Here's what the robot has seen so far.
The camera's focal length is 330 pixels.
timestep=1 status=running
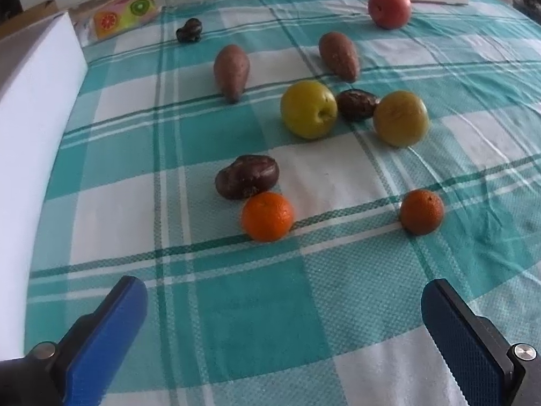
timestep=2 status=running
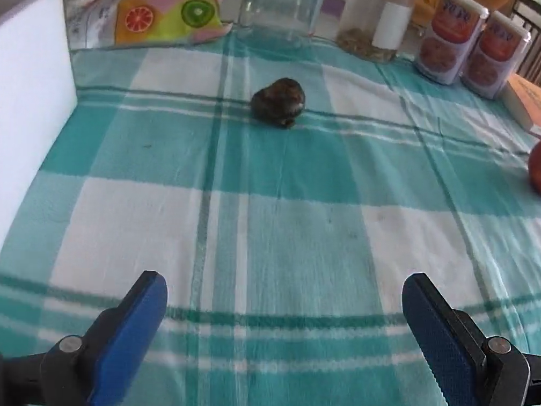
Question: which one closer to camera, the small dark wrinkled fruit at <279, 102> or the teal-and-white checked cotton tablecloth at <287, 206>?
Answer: teal-and-white checked cotton tablecloth

